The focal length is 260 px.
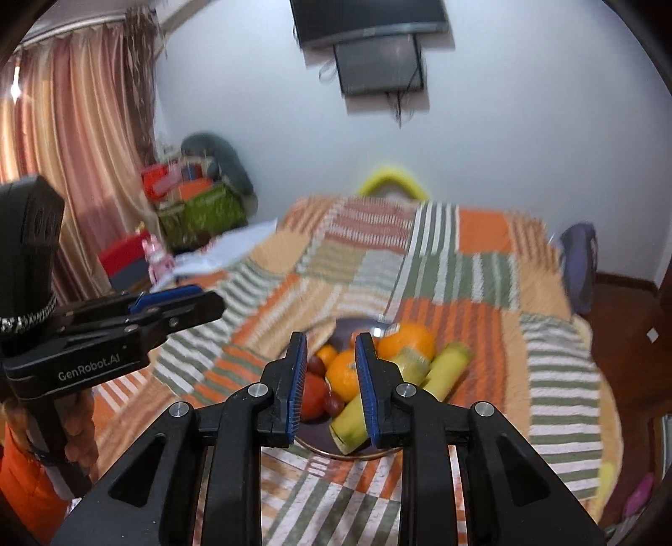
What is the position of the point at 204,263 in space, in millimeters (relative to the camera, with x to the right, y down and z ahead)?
(-398, -49, 767)

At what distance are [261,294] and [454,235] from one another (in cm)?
39.0

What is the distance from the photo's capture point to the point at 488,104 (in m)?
0.821

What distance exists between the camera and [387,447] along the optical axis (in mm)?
68

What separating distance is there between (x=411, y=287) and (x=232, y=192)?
1507 millimetres

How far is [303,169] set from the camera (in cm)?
141.2

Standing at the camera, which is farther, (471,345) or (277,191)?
(277,191)

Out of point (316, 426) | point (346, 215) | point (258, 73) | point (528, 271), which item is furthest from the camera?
point (258, 73)

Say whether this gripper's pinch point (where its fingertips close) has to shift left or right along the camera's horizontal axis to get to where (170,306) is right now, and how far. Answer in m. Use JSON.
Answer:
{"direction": "left", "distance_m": 0.092}

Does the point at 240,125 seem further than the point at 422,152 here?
Yes

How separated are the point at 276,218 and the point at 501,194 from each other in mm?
1376

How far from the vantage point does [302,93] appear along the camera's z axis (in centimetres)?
113.1

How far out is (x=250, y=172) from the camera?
1543 millimetres

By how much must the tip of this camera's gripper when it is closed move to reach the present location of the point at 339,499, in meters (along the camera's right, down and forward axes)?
(0.009, 0.168, 0.047)

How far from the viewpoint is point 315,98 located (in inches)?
44.34

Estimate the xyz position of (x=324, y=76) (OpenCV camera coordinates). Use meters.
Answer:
(-0.018, -1.033, 1.038)

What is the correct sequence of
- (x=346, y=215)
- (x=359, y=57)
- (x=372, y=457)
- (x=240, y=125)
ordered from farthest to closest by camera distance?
(x=240, y=125) > (x=359, y=57) > (x=346, y=215) > (x=372, y=457)

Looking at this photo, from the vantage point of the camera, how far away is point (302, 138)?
129.8 cm

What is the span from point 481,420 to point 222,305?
15.3 cm

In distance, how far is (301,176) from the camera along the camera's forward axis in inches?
56.68

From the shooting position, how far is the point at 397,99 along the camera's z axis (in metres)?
0.990

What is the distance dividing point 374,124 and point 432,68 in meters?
0.431

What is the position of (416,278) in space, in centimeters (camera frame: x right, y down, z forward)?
(15.1, 0.0, 42.7)

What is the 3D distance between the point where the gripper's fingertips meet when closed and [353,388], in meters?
0.134

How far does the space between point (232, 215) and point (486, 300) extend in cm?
160.2

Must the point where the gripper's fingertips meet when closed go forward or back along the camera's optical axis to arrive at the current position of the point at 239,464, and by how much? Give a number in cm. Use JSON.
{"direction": "back", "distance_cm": 8.1}
